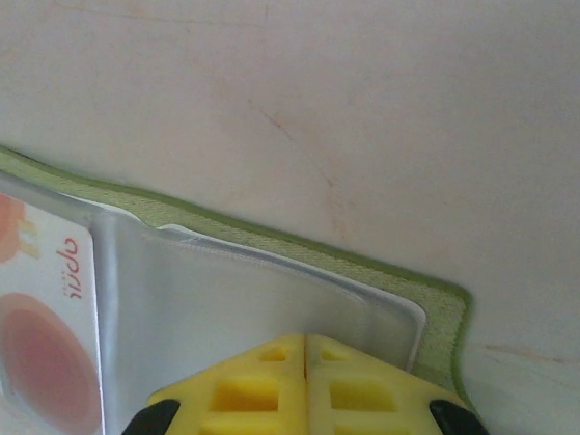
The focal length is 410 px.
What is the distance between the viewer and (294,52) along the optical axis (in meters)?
0.081

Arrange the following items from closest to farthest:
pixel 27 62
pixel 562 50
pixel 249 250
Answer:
pixel 562 50 < pixel 249 250 < pixel 27 62

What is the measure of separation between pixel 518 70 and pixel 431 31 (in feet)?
0.051

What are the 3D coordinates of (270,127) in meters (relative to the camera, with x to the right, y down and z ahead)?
(-0.004, -0.020, 0.088)

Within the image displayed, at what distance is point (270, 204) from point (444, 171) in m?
0.039

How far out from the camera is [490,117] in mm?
68

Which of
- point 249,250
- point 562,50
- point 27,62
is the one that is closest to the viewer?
point 562,50

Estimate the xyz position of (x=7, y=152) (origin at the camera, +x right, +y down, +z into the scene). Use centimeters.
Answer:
(-9.1, -2.1, 13.2)

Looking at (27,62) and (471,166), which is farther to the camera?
(27,62)

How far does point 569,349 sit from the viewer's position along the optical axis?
0.241ft

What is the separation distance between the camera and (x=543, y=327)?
0.074 m

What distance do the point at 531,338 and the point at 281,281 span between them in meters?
0.052

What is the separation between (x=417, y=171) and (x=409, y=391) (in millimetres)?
39

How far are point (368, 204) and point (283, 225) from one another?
0.070 feet

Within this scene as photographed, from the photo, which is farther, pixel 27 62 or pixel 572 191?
pixel 27 62

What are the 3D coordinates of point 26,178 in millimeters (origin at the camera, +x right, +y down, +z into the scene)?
(-80, -12, 125)

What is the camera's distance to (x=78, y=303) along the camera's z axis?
0.121 meters

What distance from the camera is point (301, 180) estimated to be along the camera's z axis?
0.088 meters

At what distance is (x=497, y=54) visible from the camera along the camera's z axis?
0.213 feet

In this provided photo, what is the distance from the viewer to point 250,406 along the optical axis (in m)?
0.075

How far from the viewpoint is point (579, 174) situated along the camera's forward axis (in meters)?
0.065

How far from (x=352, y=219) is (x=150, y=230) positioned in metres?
0.055

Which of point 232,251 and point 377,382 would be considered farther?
point 232,251
